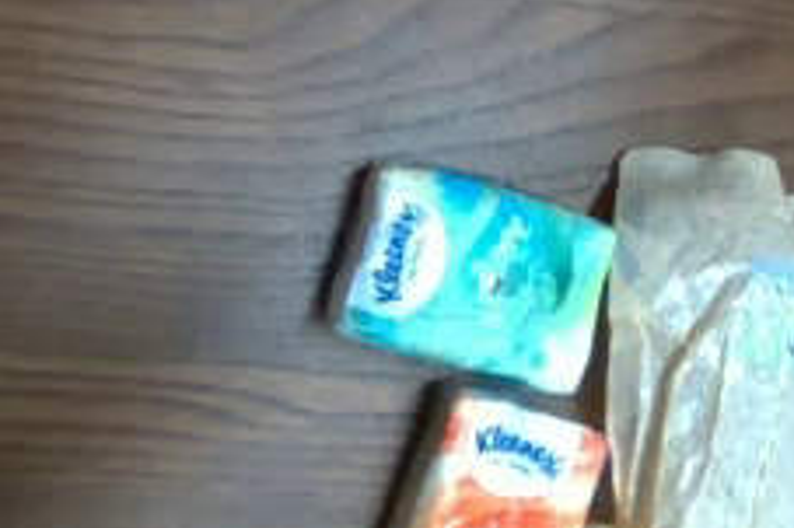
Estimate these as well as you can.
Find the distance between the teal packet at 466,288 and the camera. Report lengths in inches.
Approx. 12.9 in

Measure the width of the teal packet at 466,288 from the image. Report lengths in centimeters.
Approx. 5.3 cm

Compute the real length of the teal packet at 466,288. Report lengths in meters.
Approx. 0.074 m

